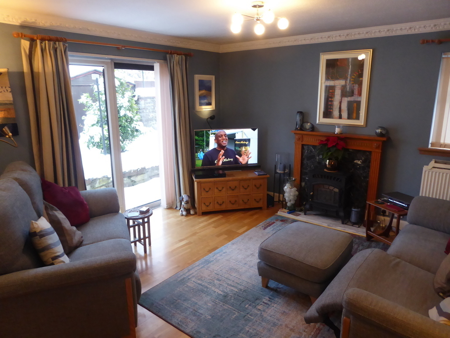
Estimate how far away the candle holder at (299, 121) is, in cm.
451.6
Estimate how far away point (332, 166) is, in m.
4.15
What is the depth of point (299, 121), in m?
4.47
